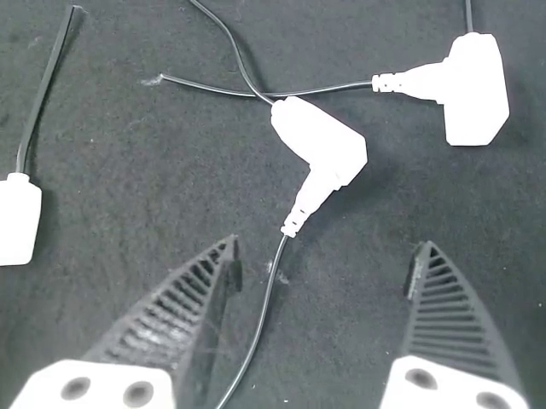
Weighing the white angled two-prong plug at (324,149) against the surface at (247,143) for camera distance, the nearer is the white angled two-prong plug at (324,149).
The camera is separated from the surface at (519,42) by 21.1 centimeters.
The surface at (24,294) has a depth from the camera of 23.1 centimeters.
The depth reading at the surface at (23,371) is 21.7 centimeters.
